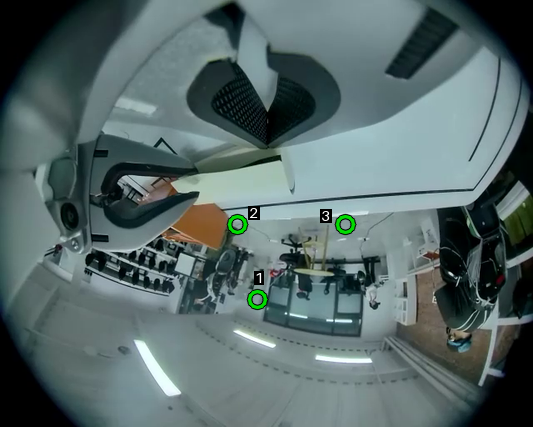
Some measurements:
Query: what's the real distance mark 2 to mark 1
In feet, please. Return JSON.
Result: {"answer_ft": 10.6}
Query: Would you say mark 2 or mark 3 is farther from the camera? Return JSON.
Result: {"answer": "mark 2"}
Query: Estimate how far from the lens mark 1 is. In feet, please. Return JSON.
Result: {"answer_ft": 13.0}
